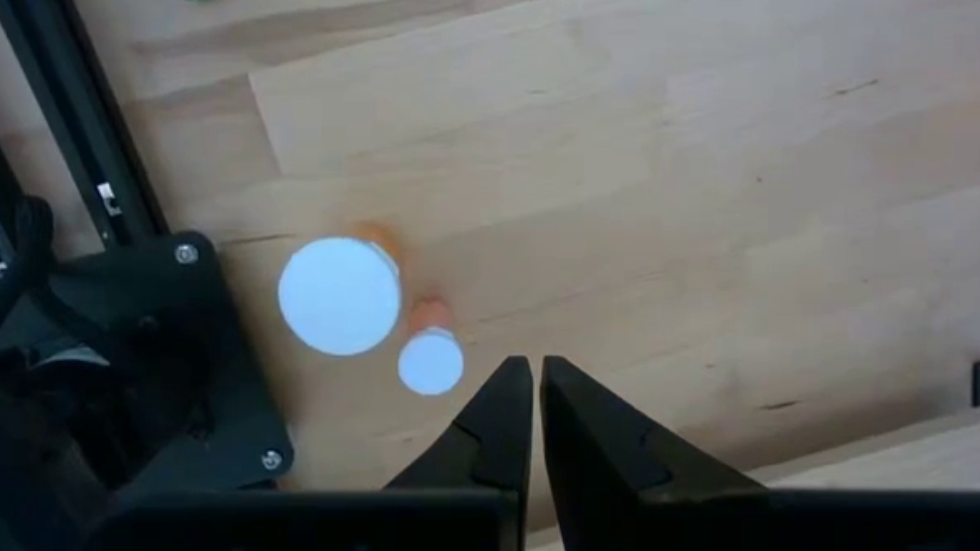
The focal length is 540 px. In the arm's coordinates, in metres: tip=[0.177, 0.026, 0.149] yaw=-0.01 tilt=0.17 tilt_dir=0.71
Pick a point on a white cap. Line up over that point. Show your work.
White cap: at (338, 285)
Going straight down, the gripper lands at: (460, 253)
Offset right in the picture ≈ -0.051 m
Offset up in the picture ≈ 0.000 m
Picture right, in the arm's axes = (cos(yaw), sin(yaw)) = (cos(-0.01), sin(-0.01)) = (1.000, -0.010)
Picture up, in the arm's axes = (-sin(yaw), cos(yaw)) = (0.010, 1.000)
Move = offset right × picture right + offset up × picture up = -0.051 × (1.000, -0.010) + 0.000 × (0.010, 1.000) = (-0.051, 0.001) m
Goal = tip + move = (0.177, 0.026) + (-0.051, 0.001) = (0.126, 0.027) m
Distance to move = √((-0.051)² + 0.001²) = 0.051 m
Lined up already (within 0.02 m)? 0.051 ≥ 0.02, so no
